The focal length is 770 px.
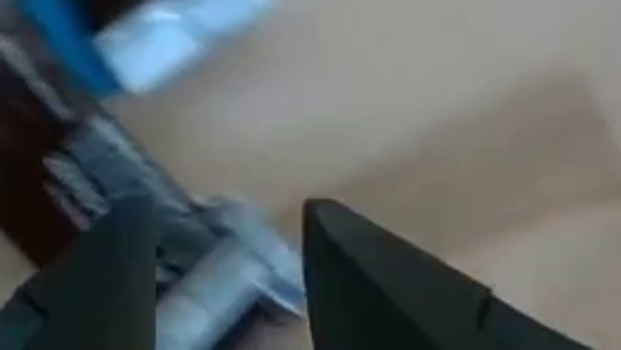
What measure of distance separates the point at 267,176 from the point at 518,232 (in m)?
0.053

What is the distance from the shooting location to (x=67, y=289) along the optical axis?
0.073 m

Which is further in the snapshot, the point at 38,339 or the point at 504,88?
the point at 504,88

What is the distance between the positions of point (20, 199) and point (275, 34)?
5.8 cm

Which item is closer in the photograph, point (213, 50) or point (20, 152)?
point (20, 152)

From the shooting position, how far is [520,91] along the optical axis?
0.164m

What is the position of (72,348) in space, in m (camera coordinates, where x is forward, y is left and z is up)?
(0.063, 0.020, -0.014)

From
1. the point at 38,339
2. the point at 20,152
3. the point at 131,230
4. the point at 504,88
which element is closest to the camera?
the point at 38,339

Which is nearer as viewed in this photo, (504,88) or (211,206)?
(211,206)

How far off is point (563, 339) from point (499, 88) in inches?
3.77

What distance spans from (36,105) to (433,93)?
0.079 meters

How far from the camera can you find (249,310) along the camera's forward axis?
0.141 meters

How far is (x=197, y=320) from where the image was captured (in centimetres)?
13.6

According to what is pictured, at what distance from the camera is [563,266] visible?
0.170m

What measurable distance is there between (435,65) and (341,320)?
0.262ft

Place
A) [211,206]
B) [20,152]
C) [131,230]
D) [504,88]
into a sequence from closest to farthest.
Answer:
[131,230] < [20,152] < [211,206] < [504,88]

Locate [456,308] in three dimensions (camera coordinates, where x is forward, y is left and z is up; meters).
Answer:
(0.077, -0.013, -0.012)

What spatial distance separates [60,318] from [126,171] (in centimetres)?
6.0

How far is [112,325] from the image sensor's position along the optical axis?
0.067m

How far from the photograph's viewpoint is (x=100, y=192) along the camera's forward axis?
0.406ft

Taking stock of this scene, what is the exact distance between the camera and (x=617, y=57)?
17.0 centimetres

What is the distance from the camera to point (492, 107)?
163 mm

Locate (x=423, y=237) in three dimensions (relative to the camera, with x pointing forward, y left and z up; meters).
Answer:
(0.161, -0.021, -0.012)
